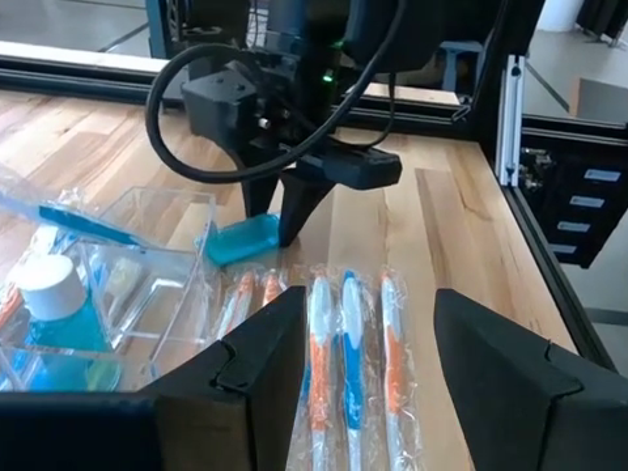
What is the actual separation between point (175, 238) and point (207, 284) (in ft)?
0.222

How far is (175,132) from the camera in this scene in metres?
0.512

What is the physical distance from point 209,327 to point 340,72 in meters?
0.189

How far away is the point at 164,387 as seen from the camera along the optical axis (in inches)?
2.40

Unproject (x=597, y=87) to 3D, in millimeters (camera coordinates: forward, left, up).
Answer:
(3210, -2220, 1165)

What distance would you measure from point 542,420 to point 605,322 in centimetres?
175.7

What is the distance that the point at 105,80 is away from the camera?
1.950 feet

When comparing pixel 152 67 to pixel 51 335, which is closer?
pixel 51 335

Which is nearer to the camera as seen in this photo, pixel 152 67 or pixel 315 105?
pixel 315 105

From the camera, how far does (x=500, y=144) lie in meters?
0.480

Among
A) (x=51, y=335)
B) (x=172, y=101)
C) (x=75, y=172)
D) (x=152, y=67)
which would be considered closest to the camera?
(x=51, y=335)

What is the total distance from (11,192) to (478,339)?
0.729ft

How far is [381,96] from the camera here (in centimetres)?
59.7

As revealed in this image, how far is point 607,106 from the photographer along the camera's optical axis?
292.6 centimetres

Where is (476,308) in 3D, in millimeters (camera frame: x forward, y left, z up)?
(89, -35, -16)

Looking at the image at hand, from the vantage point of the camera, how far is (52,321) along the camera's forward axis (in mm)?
195

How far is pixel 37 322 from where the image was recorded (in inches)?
7.70

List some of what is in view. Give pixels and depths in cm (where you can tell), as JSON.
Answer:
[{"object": "bottle", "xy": [244, 240], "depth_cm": 33.9}, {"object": "clear plastic holder", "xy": [158, 255]}]
